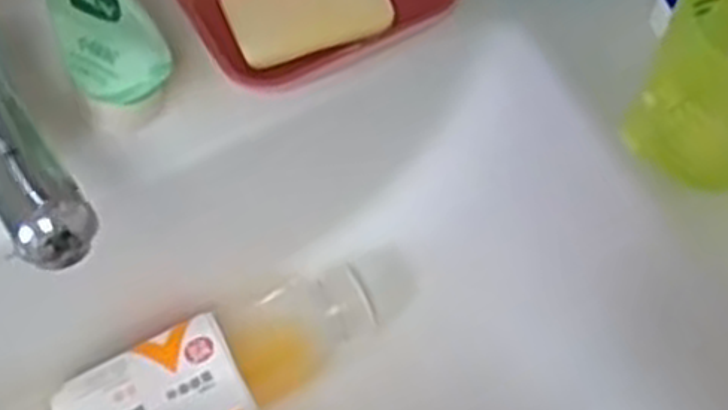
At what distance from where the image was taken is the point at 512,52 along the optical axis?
23.71 inches

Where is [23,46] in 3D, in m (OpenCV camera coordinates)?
(-0.167, -0.077, 0.552)

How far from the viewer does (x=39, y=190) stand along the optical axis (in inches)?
14.94

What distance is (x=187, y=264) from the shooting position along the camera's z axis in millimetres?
680

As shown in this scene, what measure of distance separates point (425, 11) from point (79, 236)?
0.860 feet

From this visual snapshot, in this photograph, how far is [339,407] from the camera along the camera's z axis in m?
0.671

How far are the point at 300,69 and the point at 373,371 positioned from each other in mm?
200

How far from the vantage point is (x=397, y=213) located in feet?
2.191

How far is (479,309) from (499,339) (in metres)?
0.020

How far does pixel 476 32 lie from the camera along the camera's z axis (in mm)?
609

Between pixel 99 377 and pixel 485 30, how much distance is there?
0.920 feet

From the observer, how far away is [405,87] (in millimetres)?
642

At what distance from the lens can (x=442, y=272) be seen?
0.662m

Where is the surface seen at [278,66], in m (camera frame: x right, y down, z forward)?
(-0.042, -0.068, 0.561)

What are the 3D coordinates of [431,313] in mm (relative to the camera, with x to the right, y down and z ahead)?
(39, 63, 667)

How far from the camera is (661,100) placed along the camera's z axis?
49.8 cm
